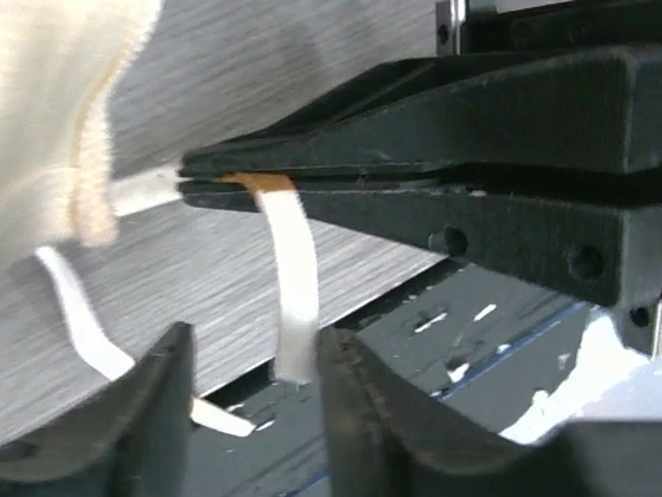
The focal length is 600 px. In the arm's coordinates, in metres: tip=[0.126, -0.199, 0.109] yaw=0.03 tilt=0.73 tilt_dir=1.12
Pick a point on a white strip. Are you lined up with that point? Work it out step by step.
White strip: at (103, 356)
Where the gripper would land, going straight down: (263, 335)
Gap right in the picture: about -0.028 m
Gap up in the picture: about -0.039 m
Picture right, in the arm's axes = (cos(yaw), sin(yaw)) = (cos(0.03), sin(0.03)) = (1.000, 0.030)
Picture up, in the arm's axes = (-sin(yaw), cos(yaw)) = (-0.030, 1.000)
Move = gap right * picture right + gap up * picture up = -0.028 * (1.000, 0.030) + (-0.039) * (-0.030, 1.000) = (-0.027, -0.040) m
Target = tip + move = (0.126, -0.199) + (-0.027, -0.040) = (0.099, -0.239) m
Distance to move = sqrt((-0.027)^2 + (-0.040)^2) = 0.048 m
Lined up (within 0.02 m)? 0.048 >= 0.02, so no
